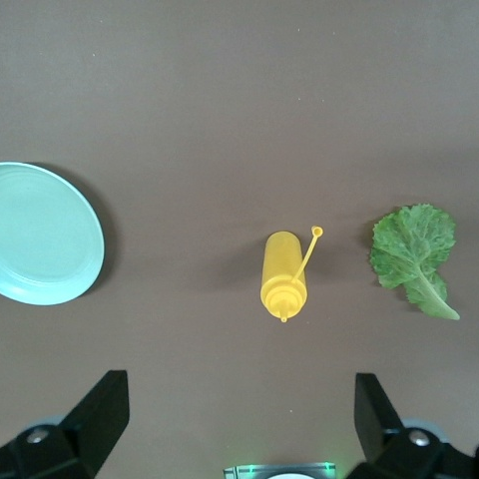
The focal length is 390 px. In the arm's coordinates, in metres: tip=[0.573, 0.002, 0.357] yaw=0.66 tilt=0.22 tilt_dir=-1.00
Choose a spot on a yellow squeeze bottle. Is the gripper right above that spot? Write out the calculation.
Yellow squeeze bottle: pixel (282, 293)
Spot straight below the gripper: (264, 197)
Error right in the image ~ 0.021 m
Error up in the image ~ -0.063 m
Image right, in the arm's axes = (cos(yaw), sin(yaw)) = (cos(0.66), sin(0.66)) = (0.790, 0.613)
Image up, in the arm's axes = (-sin(yaw), cos(yaw)) = (-0.613, 0.790)
Move = error right * image right + error up * image up = 0.021 * (0.790, 0.613) + (-0.063) * (-0.613, 0.790) = (0.055, -0.037) m
Target = tip + move = (0.573, 0.002) + (0.055, -0.037) = (0.628, -0.035) m
Distance to move = sqrt(0.055**2 + (-0.037)**2) = 0.066 m
Lined up (within 0.02 m)? 0.066 >= 0.02, so no
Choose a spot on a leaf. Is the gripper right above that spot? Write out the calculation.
Leaf: pixel (413, 239)
Spot straight below the gripper: (264, 197)
Error right in the image ~ 0.191 m
Error up in the image ~ -0.051 m
Image right, in the arm's axes = (cos(yaw), sin(yaw)) = (cos(0.66), sin(0.66)) = (0.790, 0.613)
Image up, in the arm's axes = (-sin(yaw), cos(yaw)) = (-0.613, 0.790)
Move = error right * image right + error up * image up = 0.191 * (0.790, 0.613) + (-0.051) * (-0.613, 0.790) = (0.182, 0.077) m
Target = tip + move = (0.573, 0.002) + (0.182, 0.077) = (0.755, 0.079) m
Distance to move = sqrt(0.182**2 + 0.077**2) = 0.198 m
Lined up (within 0.02 m)? 0.198 >= 0.02, so no
